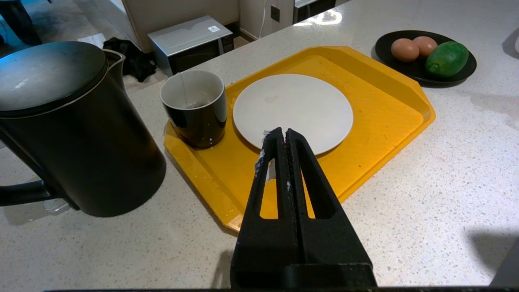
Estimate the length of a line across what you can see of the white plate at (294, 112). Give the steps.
Real size ≈ 20.8 cm
Edge pixels: (233, 106), (352, 119)
Size in the image = √((352 - 233)² + (119 - 106)²) = 120 px
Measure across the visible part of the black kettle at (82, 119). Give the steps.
Real size ≈ 20.3 cm
Edge pixels: (82, 42), (82, 210)
Size in the image = 210 - 42 = 168 px
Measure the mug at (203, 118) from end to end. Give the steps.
Real size ≈ 12.0 cm
Edge pixels: (183, 71), (215, 144)
Size in the image = √((215 - 183)² + (144 - 71)²) = 80 px
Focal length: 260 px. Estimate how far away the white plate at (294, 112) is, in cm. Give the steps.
Depth = focal length × real size / size in the image = 260 × 20.8 / 120 = 45.1 cm
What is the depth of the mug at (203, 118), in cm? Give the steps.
Depth = focal length × real size / size in the image = 260 × 12.0 / 80 = 39.0 cm
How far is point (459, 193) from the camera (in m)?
0.374
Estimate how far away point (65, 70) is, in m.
0.252
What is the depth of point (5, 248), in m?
0.313
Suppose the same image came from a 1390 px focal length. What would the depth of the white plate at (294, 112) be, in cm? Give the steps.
Depth = focal length × real size / size in the image = 1390 × 20.8 / 120 = 240.9 cm
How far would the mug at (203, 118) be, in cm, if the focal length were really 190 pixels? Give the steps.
Depth = focal length × real size / size in the image = 190 × 12.0 / 80 = 28.5 cm
